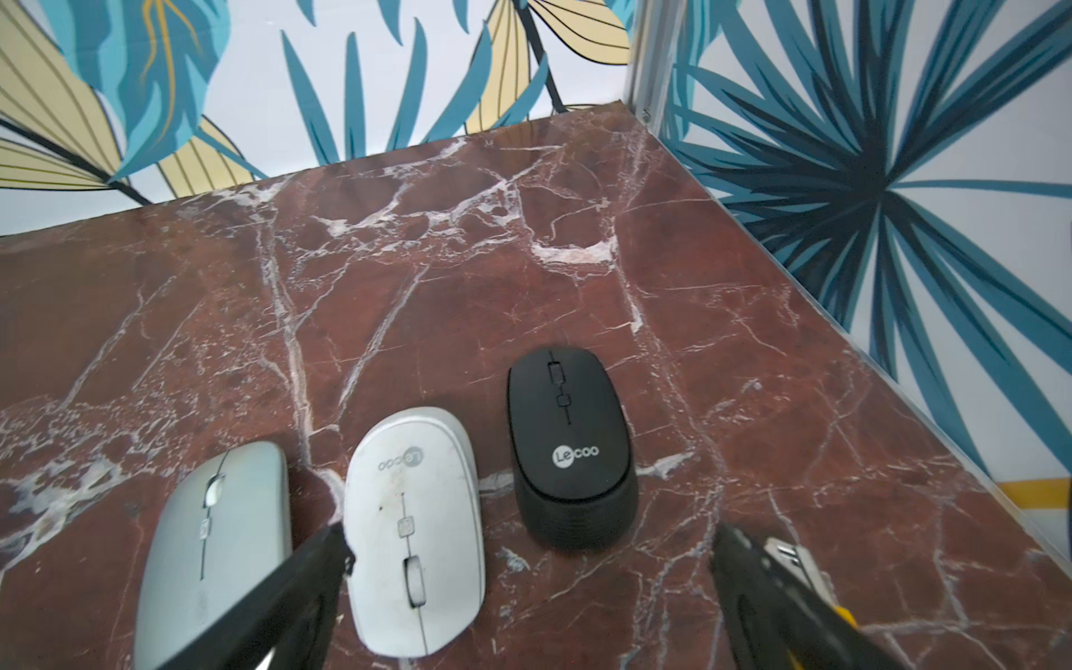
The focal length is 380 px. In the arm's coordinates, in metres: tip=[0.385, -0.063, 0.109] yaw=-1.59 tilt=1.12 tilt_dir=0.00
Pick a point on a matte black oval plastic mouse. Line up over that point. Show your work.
Matte black oval plastic mouse: at (572, 449)
Going straight down, the gripper lands at: (539, 587)
Gap right in the picture ~ 0.017 m
Gap up in the picture ~ 0.047 m
Picture right, in the arm's axes = (cos(yaw), sin(yaw)) = (cos(-1.59), sin(-1.59)) = (-0.019, -1.000)
Picture up, in the arm's axes = (-sin(yaw), cos(yaw)) = (1.000, -0.019)
Move = gap right * picture right + gap up * picture up = 0.017 * (-0.019, -1.000) + 0.047 * (1.000, -0.019) = (0.047, -0.018) m
Target = tip + move = (0.385, -0.063) + (0.047, -0.018) = (0.432, -0.081) m
Length of the move = sqrt(0.047**2 + (-0.018)**2) = 0.050 m
Lined up already (within 0.02 m)? 0.050 >= 0.02, so no
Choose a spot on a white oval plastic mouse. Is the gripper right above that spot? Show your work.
White oval plastic mouse: at (415, 527)
Going straight down, the gripper lands at: (539, 587)
Gap right in the picture ~ -0.051 m
Gap up in the picture ~ 0.018 m
Picture right, in the arm's axes = (cos(yaw), sin(yaw)) = (cos(-1.59), sin(-1.59)) = (-0.019, -1.000)
Picture up, in the arm's axes = (-sin(yaw), cos(yaw)) = (1.000, -0.019)
Move = gap right * picture right + gap up * picture up = -0.051 * (-0.019, -1.000) + 0.018 * (1.000, -0.019) = (0.019, 0.051) m
Target = tip + move = (0.385, -0.063) + (0.019, 0.051) = (0.404, -0.012) m
Length of the move = sqrt(0.019**2 + 0.051**2) = 0.054 m
Lined up (within 0.02 m)? 0.054 >= 0.02, so no
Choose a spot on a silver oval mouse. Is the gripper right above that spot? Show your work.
Silver oval mouse: at (218, 552)
Going straight down, the gripper lands at: (539, 587)
Gap right in the picture ~ -0.135 m
Gap up in the picture ~ 0.009 m
Picture right, in the arm's axes = (cos(yaw), sin(yaw)) = (cos(-1.59), sin(-1.59)) = (-0.019, -1.000)
Picture up, in the arm's axes = (-sin(yaw), cos(yaw)) = (1.000, -0.019)
Move = gap right * picture right + gap up * picture up = -0.135 * (-0.019, -1.000) + 0.009 * (1.000, -0.019) = (0.012, 0.135) m
Target = tip + move = (0.385, -0.063) + (0.012, 0.135) = (0.397, 0.072) m
Length of the move = sqrt(0.012**2 + 0.135**2) = 0.136 m
Lined up (within 0.02 m)? 0.136 >= 0.02, so no
